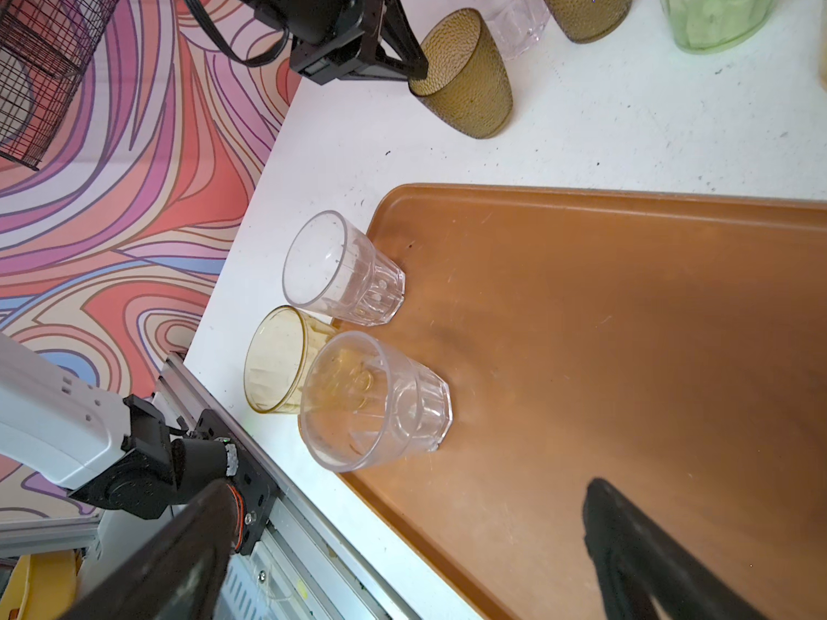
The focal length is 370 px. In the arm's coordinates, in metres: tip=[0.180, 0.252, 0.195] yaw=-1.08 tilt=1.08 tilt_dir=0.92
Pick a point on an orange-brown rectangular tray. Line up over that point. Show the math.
Orange-brown rectangular tray: pixel (698, 349)
Spot straight below the gripper: (578, 491)
Offset right in the picture ≈ 0.080 m
Offset up in the picture ≈ 0.066 m
Picture right, in the arm's axes = (cos(yaw), sin(yaw)) = (cos(-1.08), sin(-1.08)) = (0.471, -0.882)
Picture up, in the arm's axes = (-sin(yaw), cos(yaw)) = (0.882, 0.471)
Move = offset right × picture right + offset up × picture up = 0.080 × (0.471, -0.882) + 0.066 × (0.882, 0.471) = (0.096, -0.039) m
Target = tip + move = (0.180, 0.252) + (0.096, -0.039) = (0.276, 0.213) m
Distance to move = √(0.096² + (-0.039)²) = 0.104 m
Lined up already (within 0.02 m)? 0.104 ≥ 0.02, so no
